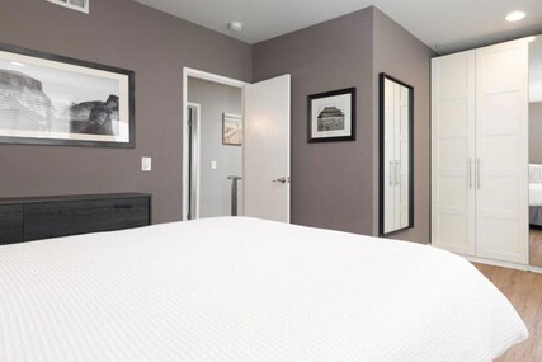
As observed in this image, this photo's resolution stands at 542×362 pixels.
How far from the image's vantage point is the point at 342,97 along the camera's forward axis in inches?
123

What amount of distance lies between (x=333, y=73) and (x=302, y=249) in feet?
7.97

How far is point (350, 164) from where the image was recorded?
10.1 feet

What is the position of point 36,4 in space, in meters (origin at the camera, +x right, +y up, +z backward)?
(-1.64, 1.26, -2.65)

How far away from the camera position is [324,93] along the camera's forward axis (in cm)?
326

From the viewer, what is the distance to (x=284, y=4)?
9.71 ft

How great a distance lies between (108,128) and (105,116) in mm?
104

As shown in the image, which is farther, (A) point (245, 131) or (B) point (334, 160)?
(A) point (245, 131)

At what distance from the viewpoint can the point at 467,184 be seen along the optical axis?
3.52 m

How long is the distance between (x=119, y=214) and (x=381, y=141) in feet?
7.29

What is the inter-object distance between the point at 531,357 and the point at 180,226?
206 cm

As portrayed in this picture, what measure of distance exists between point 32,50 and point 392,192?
3.10m

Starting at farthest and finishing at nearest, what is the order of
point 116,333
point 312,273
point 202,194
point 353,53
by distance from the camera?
point 202,194 > point 353,53 > point 312,273 > point 116,333

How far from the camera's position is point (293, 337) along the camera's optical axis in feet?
1.99

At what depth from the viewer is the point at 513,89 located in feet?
10.2

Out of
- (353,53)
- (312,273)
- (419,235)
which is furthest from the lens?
(419,235)

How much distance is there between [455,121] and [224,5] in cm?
274

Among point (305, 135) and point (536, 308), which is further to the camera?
point (305, 135)

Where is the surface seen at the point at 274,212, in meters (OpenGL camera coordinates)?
(0.07, -0.34, -3.63)

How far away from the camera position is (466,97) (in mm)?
3497

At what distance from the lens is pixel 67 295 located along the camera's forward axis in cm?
86

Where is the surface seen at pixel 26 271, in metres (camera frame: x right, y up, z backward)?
(-0.67, -0.25, -1.05)

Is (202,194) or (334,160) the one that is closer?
(334,160)
